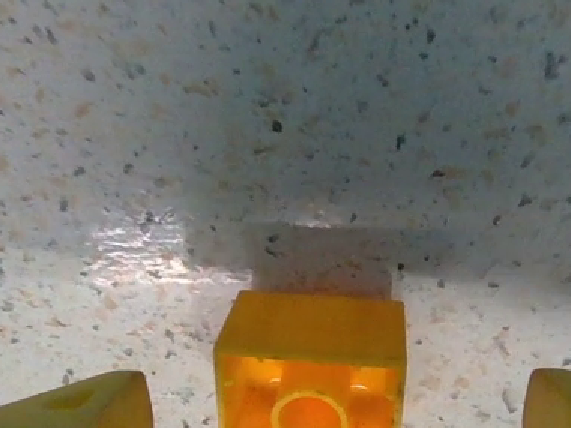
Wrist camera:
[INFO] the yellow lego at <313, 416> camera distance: 0.106 meters
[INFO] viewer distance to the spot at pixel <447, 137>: 0.100 meters
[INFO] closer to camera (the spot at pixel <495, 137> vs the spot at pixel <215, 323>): The spot at pixel <495, 137>
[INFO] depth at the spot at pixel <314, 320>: 0.105 meters
